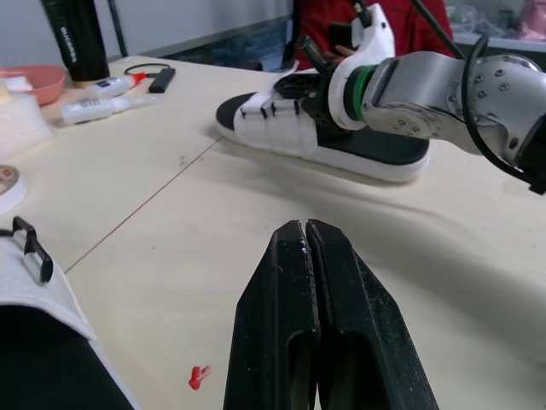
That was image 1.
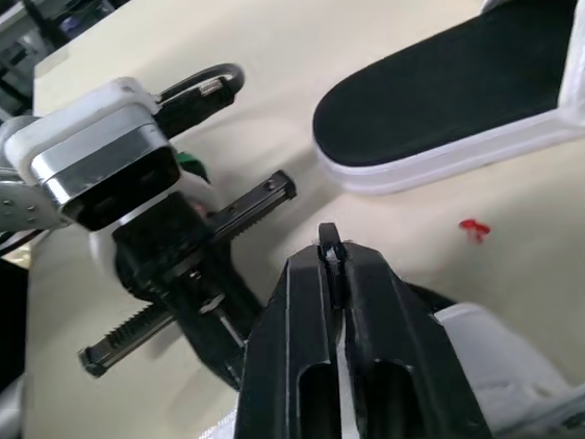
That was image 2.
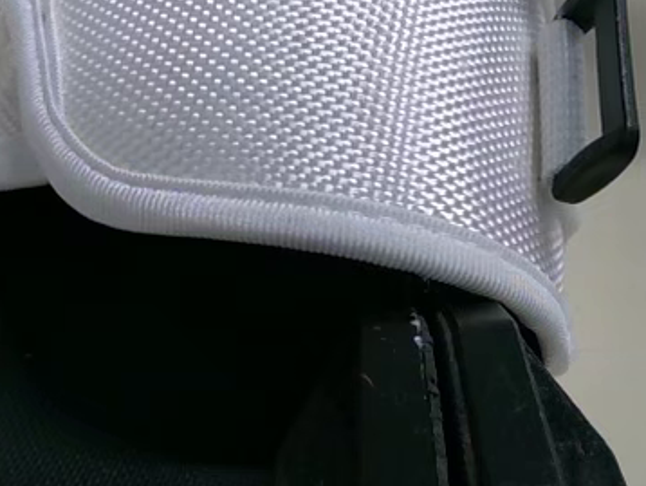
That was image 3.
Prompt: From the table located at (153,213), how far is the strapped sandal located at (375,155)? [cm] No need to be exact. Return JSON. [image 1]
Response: {"value_cm": 22}

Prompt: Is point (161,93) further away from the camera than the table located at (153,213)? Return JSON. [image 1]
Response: {"value": true}

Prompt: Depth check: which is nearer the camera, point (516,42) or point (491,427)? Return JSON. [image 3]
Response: {"value": "point (491,427)"}

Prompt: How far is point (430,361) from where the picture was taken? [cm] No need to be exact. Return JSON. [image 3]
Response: {"value_cm": 7}

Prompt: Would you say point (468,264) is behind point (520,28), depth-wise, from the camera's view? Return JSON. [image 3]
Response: {"value": false}

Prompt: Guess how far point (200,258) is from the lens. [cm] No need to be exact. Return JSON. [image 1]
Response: {"value_cm": 26}

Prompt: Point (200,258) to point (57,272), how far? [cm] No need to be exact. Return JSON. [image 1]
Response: {"value_cm": 9}

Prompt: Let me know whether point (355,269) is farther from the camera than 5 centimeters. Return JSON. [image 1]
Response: {"value": true}

